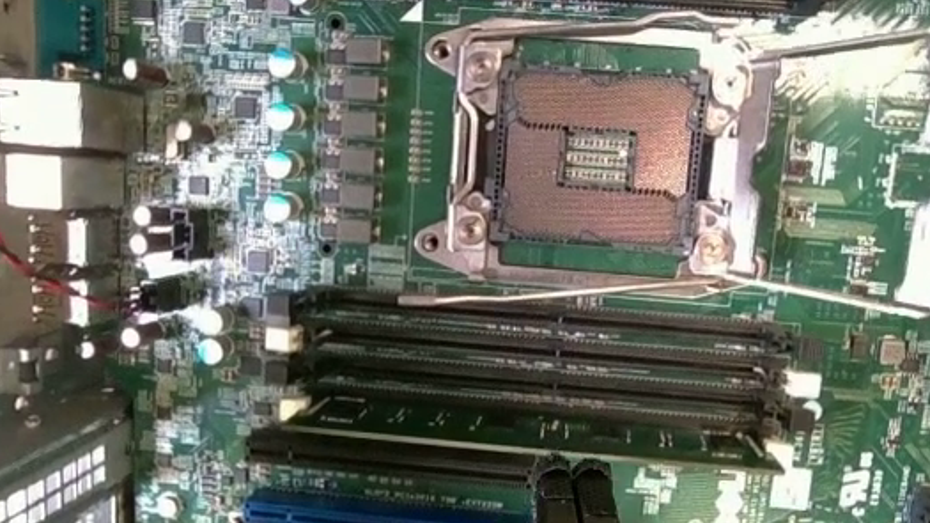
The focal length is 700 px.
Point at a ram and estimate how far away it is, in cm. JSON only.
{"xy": [489, 417], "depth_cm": 20.4}
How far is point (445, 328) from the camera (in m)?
0.211
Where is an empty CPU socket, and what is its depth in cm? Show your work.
Location: (594, 163)
Opposite edges: (497, 152), (697, 165)
Apparent span = √((697 - 497)² + (165 - 152)²) = 200 px
Physical span ≈ 5.7 cm
Distance = focal length · physical span / apparent span = 700 · 5.7 / 200 = 19.9 cm
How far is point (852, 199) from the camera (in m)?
0.200
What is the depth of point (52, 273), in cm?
20.3
